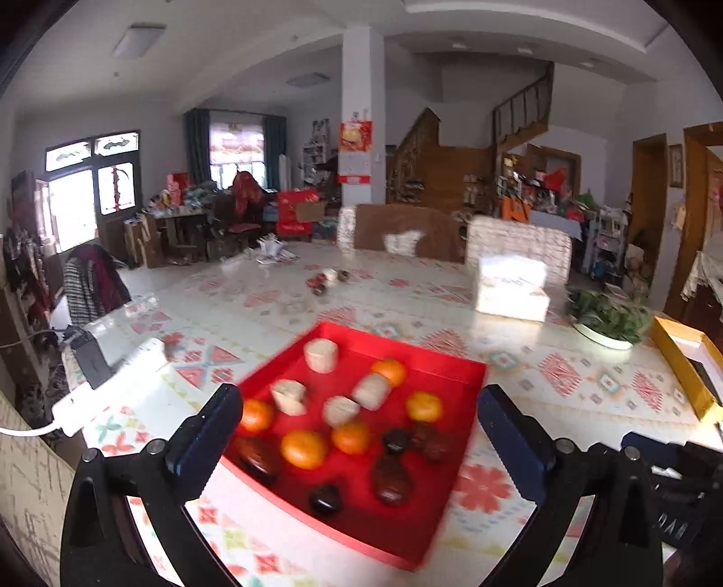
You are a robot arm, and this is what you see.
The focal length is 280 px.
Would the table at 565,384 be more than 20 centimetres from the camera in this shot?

yes

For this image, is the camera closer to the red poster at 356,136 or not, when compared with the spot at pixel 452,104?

yes

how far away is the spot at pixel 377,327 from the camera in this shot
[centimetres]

44.7 centimetres

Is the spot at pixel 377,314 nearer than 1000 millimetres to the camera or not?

yes

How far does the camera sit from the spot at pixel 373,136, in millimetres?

2381 millimetres

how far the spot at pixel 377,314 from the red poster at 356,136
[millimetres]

2531 millimetres

